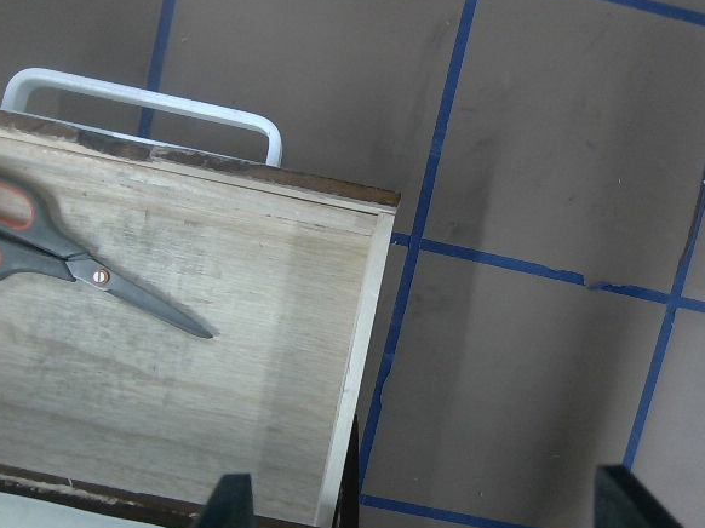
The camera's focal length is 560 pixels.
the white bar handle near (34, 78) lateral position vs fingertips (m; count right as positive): -0.22
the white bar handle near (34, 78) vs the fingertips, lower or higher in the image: higher
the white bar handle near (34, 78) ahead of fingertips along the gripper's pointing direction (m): 0.19
